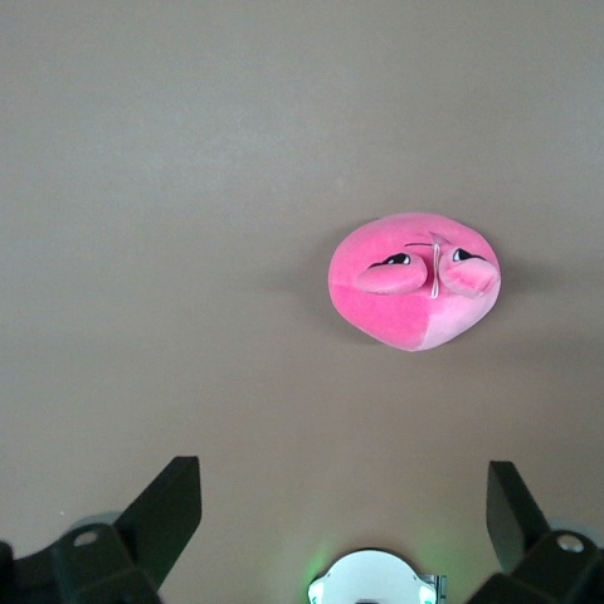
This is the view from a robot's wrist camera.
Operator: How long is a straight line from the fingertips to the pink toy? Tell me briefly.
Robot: About 26.6 cm from the pink toy.
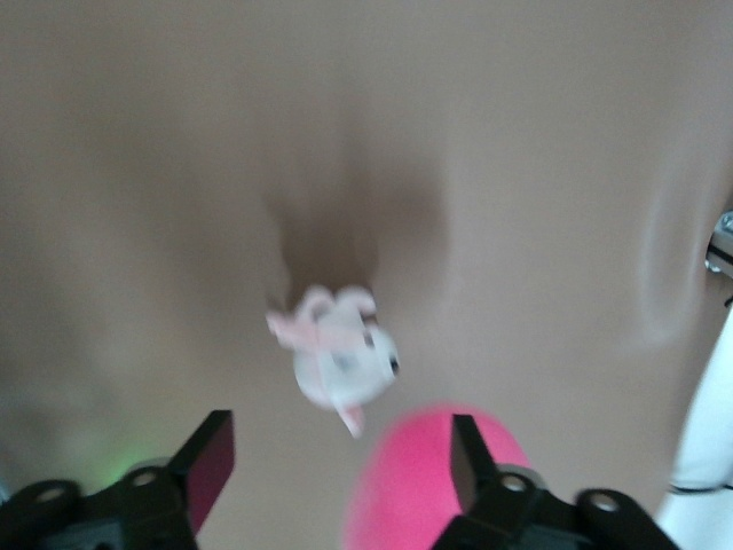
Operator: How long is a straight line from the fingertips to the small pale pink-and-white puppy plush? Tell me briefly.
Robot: About 37.0 cm from the small pale pink-and-white puppy plush.
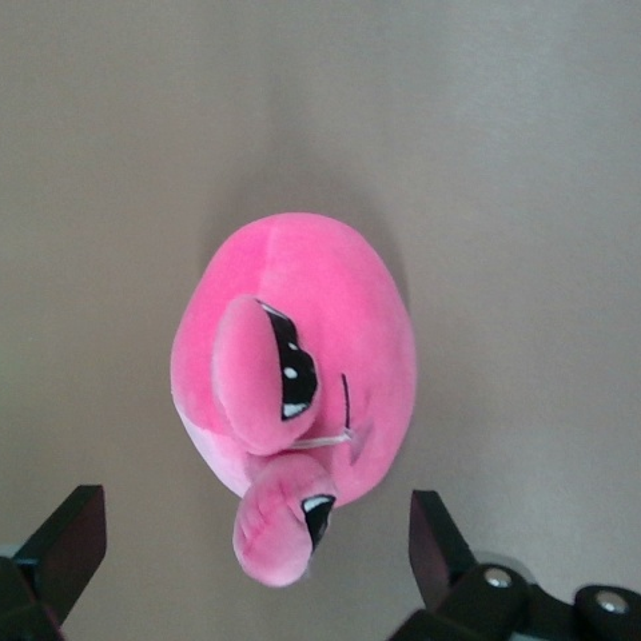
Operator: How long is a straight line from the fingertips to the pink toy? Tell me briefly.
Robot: About 5.7 cm from the pink toy.
